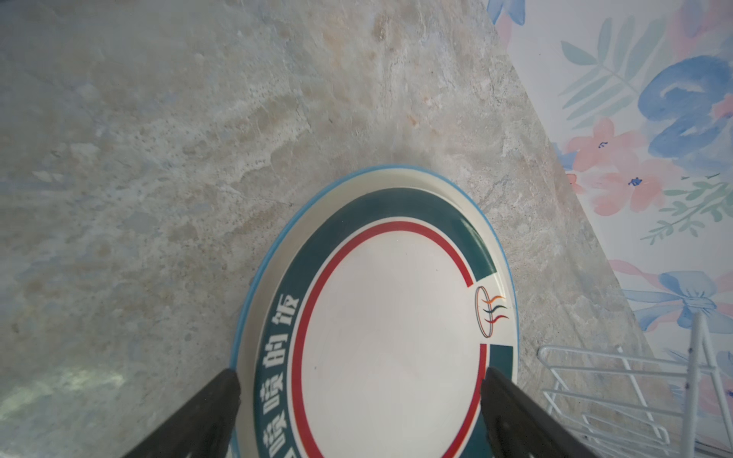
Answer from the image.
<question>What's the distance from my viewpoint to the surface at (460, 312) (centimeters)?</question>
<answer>18.3 cm</answer>
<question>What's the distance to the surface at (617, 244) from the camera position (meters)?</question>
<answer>0.409 m</answer>
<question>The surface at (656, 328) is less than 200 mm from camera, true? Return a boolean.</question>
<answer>false</answer>
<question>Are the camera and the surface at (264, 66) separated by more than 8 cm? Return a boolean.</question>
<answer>true</answer>
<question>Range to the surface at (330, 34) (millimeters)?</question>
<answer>182 mm</answer>
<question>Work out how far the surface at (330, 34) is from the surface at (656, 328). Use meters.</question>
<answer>0.703 m</answer>
